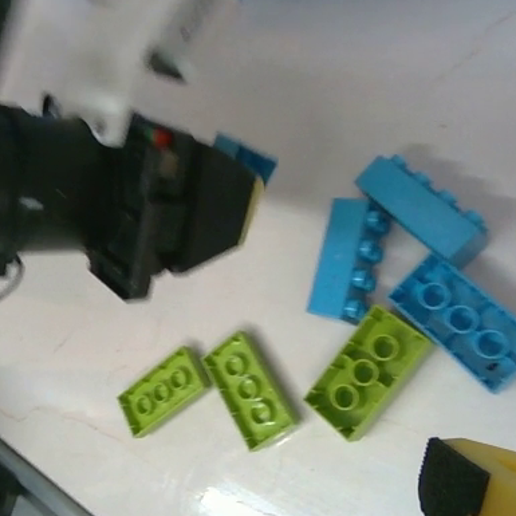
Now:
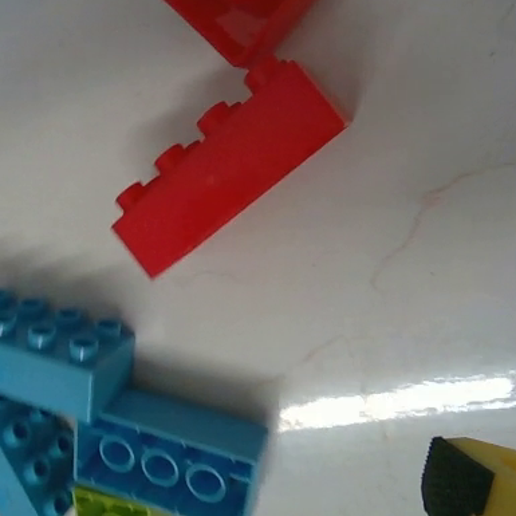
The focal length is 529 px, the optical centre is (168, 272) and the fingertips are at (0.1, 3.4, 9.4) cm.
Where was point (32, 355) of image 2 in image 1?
[438, 199]
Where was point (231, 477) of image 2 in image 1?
[513, 350]
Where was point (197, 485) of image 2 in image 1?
[480, 344]
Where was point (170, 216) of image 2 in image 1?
out of view
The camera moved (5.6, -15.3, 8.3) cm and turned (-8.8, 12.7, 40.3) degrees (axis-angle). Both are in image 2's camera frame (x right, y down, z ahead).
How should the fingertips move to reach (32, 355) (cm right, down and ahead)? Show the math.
In image 1: (438, 199)
Lens distortion: small
Corrected for the turn = (438, 199) rotated by (8.8, -12.7, -40.3) degrees = (189, 9)
Disparity in y = 9 - 355 = -346 px
Pixels from centre = 9 - 272 = -263 px
Depth = (focal length × move down - pixels from centre × move ahead) / disparity = (529 × (-15.3) - (-263) × 8.3) / (-346) = (-8093.7 - (-2182.9)) / (-346) = -5910.8 / (-346) = 17.1 cm
Right of the camera = (x - centre x) × depth / focal length = (32 - 168) × 17.1 / 529 = -4.4 cm
Down from the camera = (y - centre y) × depth / focal length = (355 - 272) × 17.1 / 529 = 2.7 cm
From the fingertips = (right, down, depth) - fingertips = (-4.4, 2.7, 17.1) - (0.1, 3.4, 9.4) = (-4.5, -0.7, 7.7) cm
Between the fingers? no
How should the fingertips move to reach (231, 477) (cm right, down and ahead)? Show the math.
In image 1: (513, 350)
Lens distortion: small
Corrected for the turn = (513, 350) rotated by (8.8, -12.7, -40.3) degrees = (324, 88)
Disparity in y = 88 - 477 = -389 px
Pixels from centre = 88 - 272 = -184 px
Depth = (focal length × move down - pixels from centre × move ahead) / disparity = (529 × (-15.3) - (-184) × 8.3) / (-389) = (-8093.7 - (-1527.2)) / (-389) = -6566.5 / (-389) = 16.9 cm
Right of the camera = (x - centre x) × depth / focal length = (231 - 168) × 16.9 / 529 = 2.0 cm
Down from the camera = (y - centre y) × depth / focal length = (477 - 272) × 16.9 / 529 = 6.5 cm
From the fingertips = (right, down, depth) - fingertips = (2.0, 6.5, 16.9) - (0.1, 3.4, 9.4) = (1.9, 3.1, 7.5) cm
Between the fingers? no
